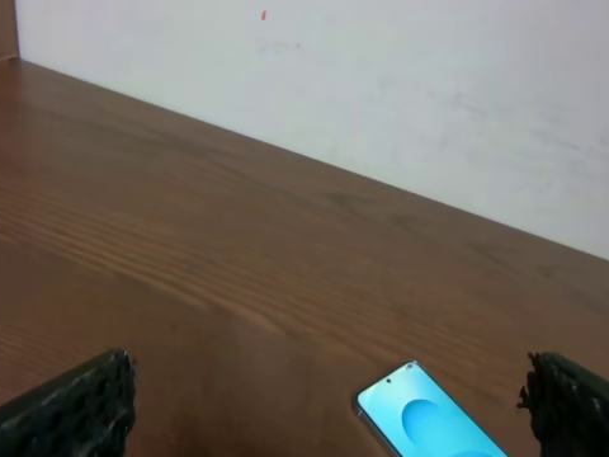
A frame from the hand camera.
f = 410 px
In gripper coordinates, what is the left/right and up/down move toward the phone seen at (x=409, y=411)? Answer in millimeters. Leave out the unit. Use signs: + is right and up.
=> (56, -167)
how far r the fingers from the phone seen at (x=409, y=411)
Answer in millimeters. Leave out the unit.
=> 218
